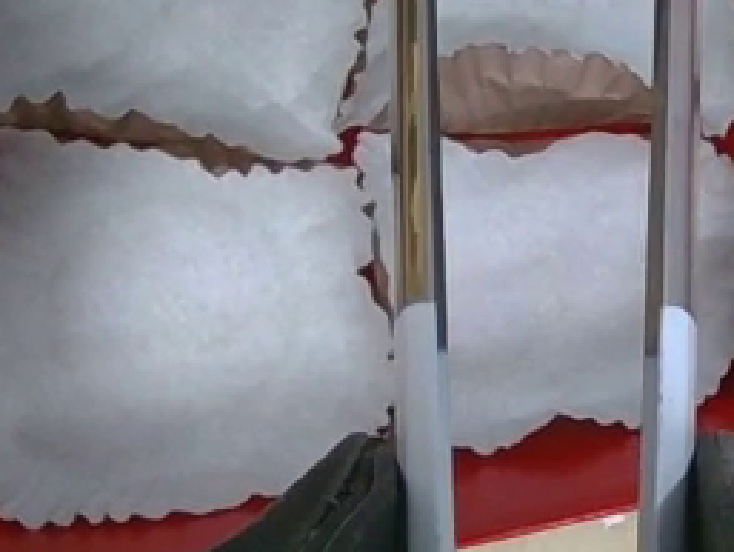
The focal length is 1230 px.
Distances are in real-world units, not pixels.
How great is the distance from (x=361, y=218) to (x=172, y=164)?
0.037 m

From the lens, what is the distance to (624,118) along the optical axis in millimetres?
250

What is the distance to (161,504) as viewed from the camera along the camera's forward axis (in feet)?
0.849

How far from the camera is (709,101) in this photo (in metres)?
0.256

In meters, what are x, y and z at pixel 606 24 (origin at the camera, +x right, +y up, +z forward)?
(0.051, 0.054, 0.257)

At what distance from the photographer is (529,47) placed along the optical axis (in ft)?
0.833

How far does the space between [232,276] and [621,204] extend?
82 millimetres

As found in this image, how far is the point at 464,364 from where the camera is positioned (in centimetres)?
26.1

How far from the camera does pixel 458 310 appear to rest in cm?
26.0

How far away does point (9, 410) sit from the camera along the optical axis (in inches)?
9.86

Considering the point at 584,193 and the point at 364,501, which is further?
the point at 584,193

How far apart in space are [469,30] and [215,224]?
64mm

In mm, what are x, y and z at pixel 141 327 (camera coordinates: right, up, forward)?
(-43, -10, 255)

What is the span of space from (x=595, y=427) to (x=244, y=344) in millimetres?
76

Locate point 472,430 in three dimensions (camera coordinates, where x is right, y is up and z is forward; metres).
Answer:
(0.023, -0.032, 0.258)

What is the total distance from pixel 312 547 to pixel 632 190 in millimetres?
168

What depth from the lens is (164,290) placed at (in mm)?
254

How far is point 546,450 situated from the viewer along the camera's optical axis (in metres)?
0.258
